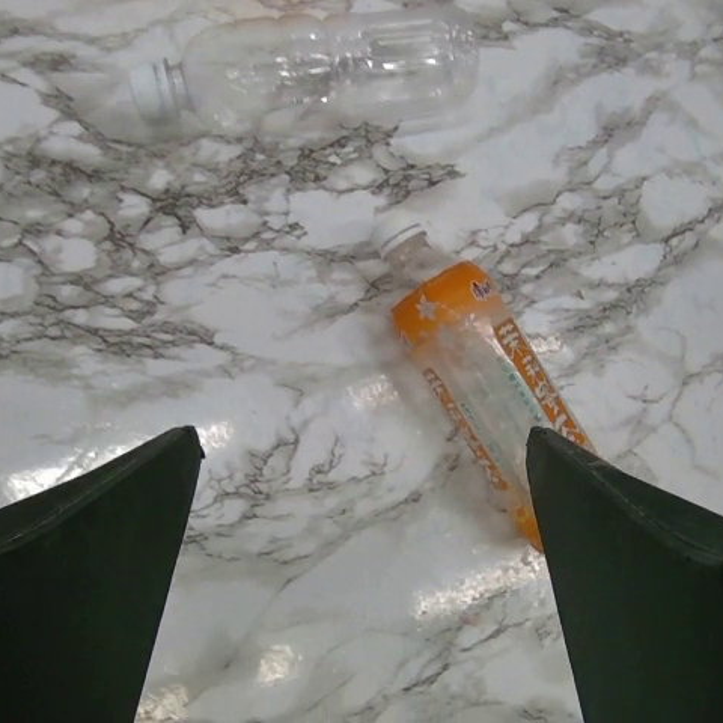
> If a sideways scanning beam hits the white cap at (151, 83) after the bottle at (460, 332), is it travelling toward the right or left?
left
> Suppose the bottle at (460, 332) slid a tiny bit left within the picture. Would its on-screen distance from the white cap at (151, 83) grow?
no
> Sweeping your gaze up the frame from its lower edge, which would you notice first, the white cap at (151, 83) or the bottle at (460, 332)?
the bottle
